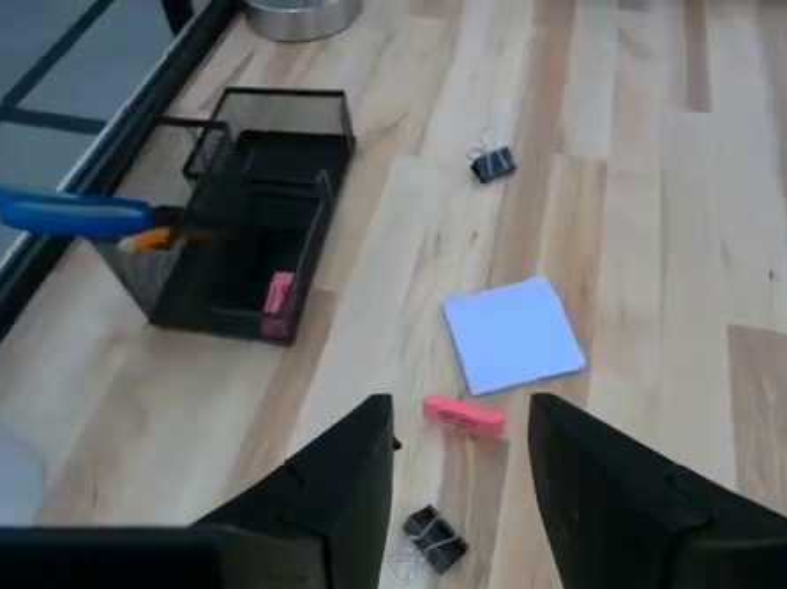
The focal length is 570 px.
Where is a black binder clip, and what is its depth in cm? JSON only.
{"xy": [434, 547], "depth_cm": 30.2}
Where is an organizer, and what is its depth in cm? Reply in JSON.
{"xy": [184, 284], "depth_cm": 37.7}
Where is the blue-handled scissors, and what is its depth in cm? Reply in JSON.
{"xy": [46, 212], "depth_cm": 26.6}
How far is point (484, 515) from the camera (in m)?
0.32
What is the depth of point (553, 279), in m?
0.41
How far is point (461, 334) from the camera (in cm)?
38.5
